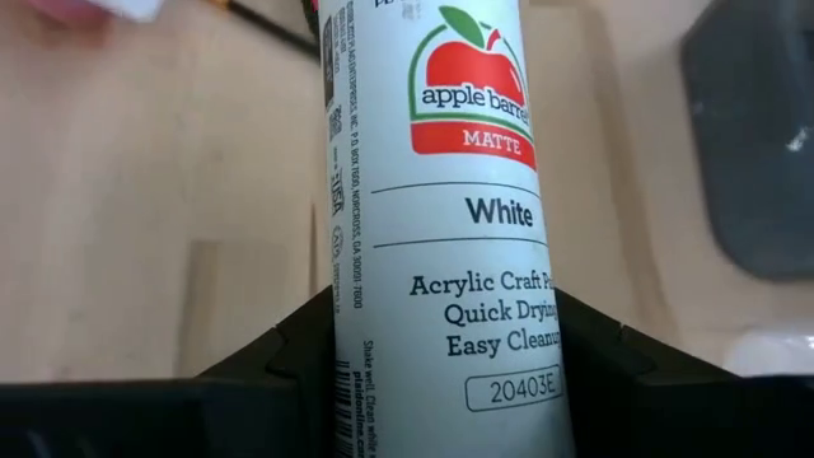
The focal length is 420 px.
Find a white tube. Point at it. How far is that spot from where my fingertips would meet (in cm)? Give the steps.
Where the fingertips would meet: pixel (445, 297), depth ≈ 10.9 cm
White tube: pixel (450, 377), depth ≈ 6.3 cm
Forward = object depth − fingertip depth = 6.3 − 10.9 = -4.6 cm
Right of the fingertips ≈ -0.3 cm
Down from the fingertips ≈ 0.5 cm
Distance = √(forward² + right² + down²) = √((-4.6)² + (-0.3)² + 0.5²) = 4.6 cm
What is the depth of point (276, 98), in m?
0.170
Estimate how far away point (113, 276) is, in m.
0.149
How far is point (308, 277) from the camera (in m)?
0.152
